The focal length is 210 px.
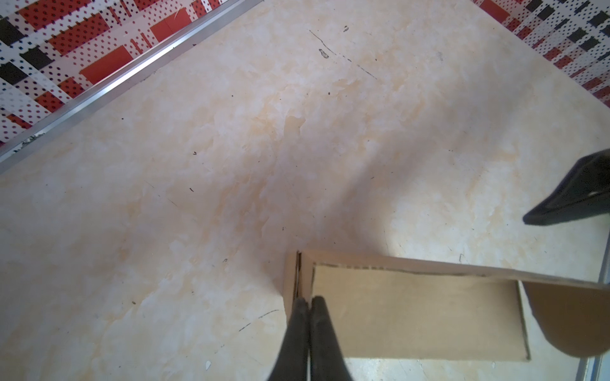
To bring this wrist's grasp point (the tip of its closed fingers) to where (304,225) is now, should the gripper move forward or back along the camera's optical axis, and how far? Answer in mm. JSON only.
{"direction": "forward", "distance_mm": 192}

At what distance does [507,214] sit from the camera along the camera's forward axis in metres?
0.342

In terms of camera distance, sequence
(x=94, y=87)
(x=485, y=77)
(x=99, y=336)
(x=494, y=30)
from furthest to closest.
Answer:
(x=494, y=30)
(x=485, y=77)
(x=94, y=87)
(x=99, y=336)

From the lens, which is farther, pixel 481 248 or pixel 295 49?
pixel 295 49

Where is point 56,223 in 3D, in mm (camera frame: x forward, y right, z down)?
(244, -288, 38)

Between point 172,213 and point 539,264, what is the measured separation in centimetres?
52.7

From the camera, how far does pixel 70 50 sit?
0.282 m

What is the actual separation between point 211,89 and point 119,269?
0.813 feet

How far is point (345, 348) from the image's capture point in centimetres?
11.7

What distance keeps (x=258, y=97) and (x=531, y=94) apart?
0.531 m

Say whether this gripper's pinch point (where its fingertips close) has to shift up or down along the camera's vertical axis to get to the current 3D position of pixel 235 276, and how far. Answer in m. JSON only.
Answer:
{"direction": "down", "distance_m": 0.048}

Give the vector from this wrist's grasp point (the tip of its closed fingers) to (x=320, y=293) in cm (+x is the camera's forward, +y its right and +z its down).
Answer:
(2.3, 0.7, 0.3)

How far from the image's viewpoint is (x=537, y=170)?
0.377 meters

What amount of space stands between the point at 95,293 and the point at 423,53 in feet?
1.960

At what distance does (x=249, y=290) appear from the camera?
25.5cm

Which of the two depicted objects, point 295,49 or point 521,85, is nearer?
point 295,49

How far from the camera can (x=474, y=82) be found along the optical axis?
0.412 m

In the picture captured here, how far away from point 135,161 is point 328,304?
0.297m

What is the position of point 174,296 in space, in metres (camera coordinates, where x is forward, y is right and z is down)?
(0.242, -0.152, 0.115)

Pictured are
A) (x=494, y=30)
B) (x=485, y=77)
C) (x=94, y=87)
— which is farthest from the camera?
(x=494, y=30)

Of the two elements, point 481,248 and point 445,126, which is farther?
point 445,126

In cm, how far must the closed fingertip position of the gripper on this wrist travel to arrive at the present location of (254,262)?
18.6

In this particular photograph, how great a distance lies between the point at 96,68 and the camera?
1.024 feet

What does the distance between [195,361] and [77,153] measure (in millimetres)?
275

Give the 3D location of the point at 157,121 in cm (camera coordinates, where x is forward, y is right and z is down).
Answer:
(29.5, -21.0, -8.6)

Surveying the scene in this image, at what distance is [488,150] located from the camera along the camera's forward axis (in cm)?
37.1

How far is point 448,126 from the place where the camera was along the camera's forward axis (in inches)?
14.64
